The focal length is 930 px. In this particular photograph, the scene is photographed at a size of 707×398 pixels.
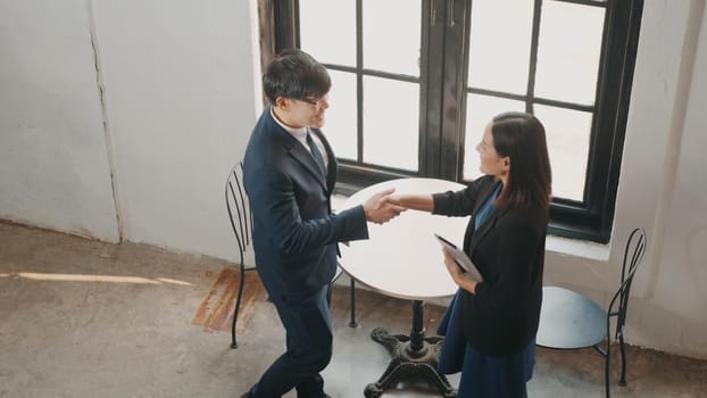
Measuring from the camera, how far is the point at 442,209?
3793 mm

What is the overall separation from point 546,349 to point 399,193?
1209 millimetres

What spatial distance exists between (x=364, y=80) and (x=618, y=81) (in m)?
1.23

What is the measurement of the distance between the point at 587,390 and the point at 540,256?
4.33 feet

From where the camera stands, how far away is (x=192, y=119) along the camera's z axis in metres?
4.88

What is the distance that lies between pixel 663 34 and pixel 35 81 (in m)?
3.28

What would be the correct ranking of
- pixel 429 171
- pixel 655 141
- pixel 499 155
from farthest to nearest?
pixel 429 171 > pixel 655 141 > pixel 499 155

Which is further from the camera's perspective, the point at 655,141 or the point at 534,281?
the point at 655,141

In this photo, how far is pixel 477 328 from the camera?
3.49 metres

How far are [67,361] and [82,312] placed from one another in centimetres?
39

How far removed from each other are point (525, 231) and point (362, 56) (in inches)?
66.2

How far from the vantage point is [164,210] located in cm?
527

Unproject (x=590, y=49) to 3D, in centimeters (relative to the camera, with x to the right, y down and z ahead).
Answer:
(105, -66, 413)

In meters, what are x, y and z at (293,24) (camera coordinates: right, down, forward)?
(-0.29, -0.86, 4.62)

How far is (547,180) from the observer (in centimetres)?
321

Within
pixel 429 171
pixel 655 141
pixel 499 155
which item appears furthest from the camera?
pixel 429 171

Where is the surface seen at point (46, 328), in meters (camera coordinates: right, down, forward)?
(-1.59, 0.67, 4.82)

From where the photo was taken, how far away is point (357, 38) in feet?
14.8

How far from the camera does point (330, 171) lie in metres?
3.82

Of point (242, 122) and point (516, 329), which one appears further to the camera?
point (242, 122)

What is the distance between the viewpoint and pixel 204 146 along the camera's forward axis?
195 inches

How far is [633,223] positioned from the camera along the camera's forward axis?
4.23 meters

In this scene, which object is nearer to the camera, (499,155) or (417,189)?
(499,155)
